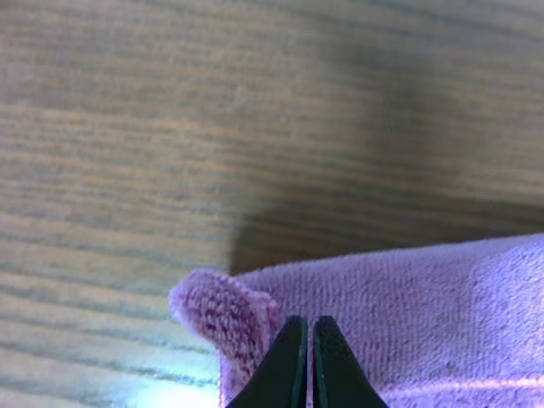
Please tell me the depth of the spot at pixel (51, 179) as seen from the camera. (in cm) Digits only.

15.7

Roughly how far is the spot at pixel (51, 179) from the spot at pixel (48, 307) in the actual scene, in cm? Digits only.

5.0

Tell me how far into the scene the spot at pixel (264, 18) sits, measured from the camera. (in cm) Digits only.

16.5

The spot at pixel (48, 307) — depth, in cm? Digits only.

14.8

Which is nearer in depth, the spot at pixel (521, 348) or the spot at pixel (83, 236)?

spot at pixel (521, 348)

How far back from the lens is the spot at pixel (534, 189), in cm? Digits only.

14.6

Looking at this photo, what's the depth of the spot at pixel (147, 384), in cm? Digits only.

14.2

